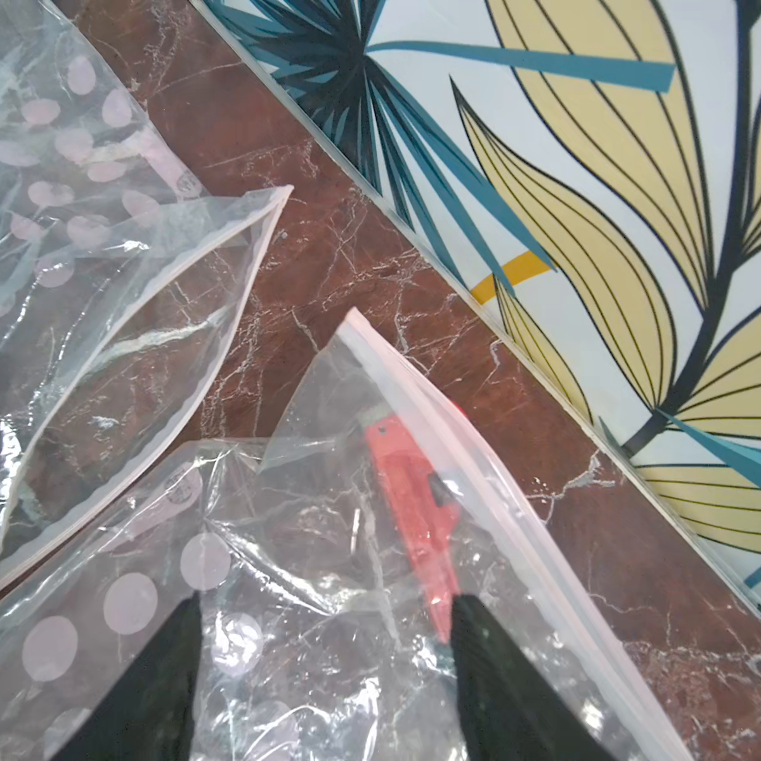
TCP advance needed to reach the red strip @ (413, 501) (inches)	4.6
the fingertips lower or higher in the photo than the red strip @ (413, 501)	lower
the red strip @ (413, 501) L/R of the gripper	right
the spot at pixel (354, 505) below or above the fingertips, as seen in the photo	above
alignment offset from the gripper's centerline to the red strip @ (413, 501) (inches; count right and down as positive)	[1.8, 2.8]
